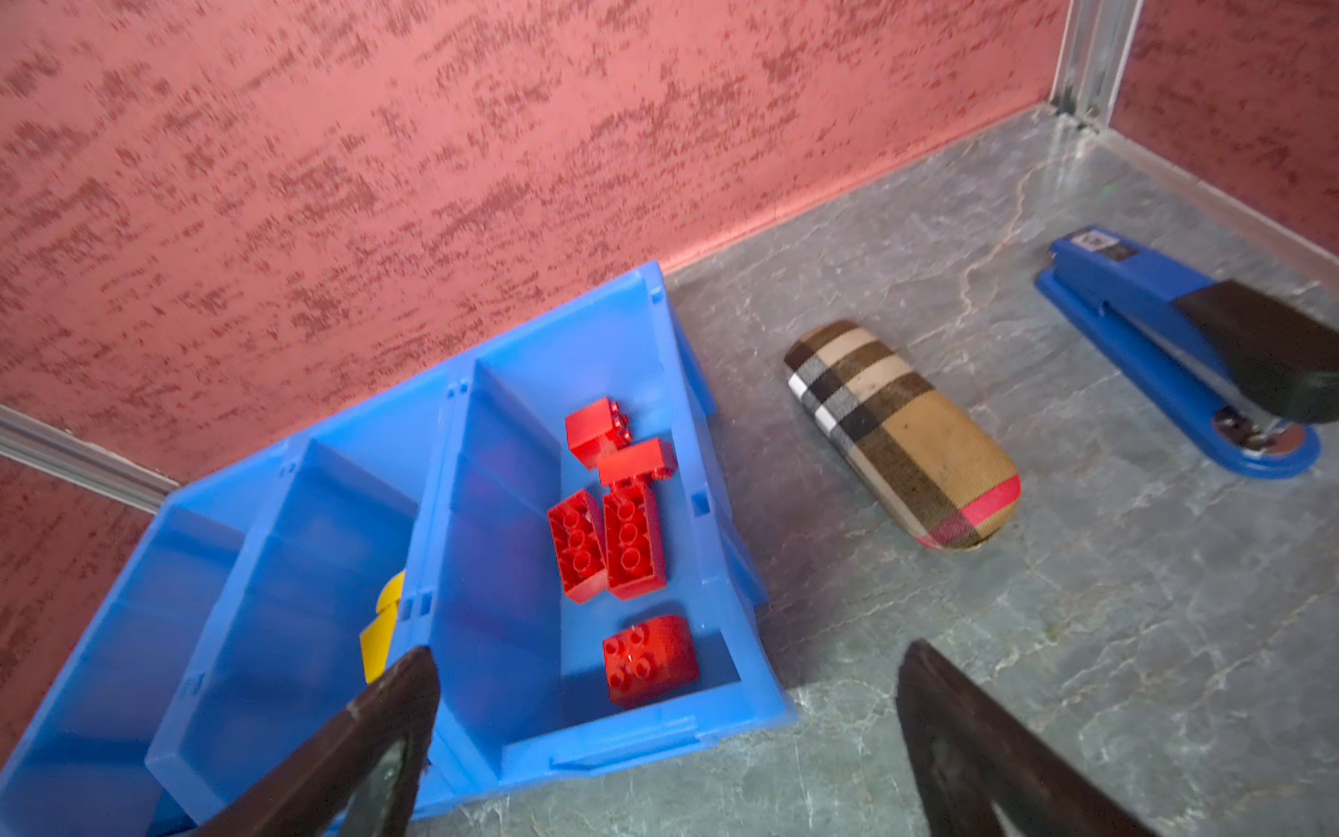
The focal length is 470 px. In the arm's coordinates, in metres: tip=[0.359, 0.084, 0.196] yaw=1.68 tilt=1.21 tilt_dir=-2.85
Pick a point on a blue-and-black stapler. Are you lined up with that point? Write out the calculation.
Blue-and-black stapler: at (1174, 354)
Going straight down, the gripper lands at: (821, 764)
Gap right in the picture ≈ 0.216 m
Gap up in the picture ≈ 0.151 m
Picture right, in the arm's axes = (cos(yaw), sin(yaw)) = (cos(1.68), sin(1.68)) = (-0.109, 0.994)
Picture up, in the arm's axes = (-sin(yaw), cos(yaw)) = (-0.994, -0.109)
Move = gap right × picture right + gap up × picture up = 0.216 × (-0.109, 0.994) + 0.151 × (-0.994, -0.109) = (-0.174, 0.198) m
New position = tip + move = (0.359, 0.084) + (-0.174, 0.198) = (0.185, 0.282) m
Length of the move = √((-0.174)² + 0.198²) = 0.264 m
Lined up (within 0.02 m)? 0.264 ≥ 0.02, so no
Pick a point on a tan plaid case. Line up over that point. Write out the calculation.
Tan plaid case: at (902, 434)
Going straight down, the gripper lands at: (821, 764)
Gap right in the picture ≈ 0.080 m
Gap up in the picture ≈ 0.133 m
Picture right, in the arm's axes = (cos(yaw), sin(yaw)) = (cos(1.68), sin(1.68)) = (-0.109, 0.994)
Picture up, in the arm's axes = (-sin(yaw), cos(yaw)) = (-0.994, -0.109)
Move = gap right × picture right + gap up × picture up = 0.080 × (-0.109, 0.994) + 0.133 × (-0.994, -0.109) = (-0.141, 0.065) m
New position = tip + move = (0.359, 0.084) + (-0.141, 0.065) = (0.218, 0.149) m
Length of the move = √((-0.141)² + 0.065²) = 0.155 m
Lined up before the move (within 0.02 m)? 0.155 ≥ 0.02, so no
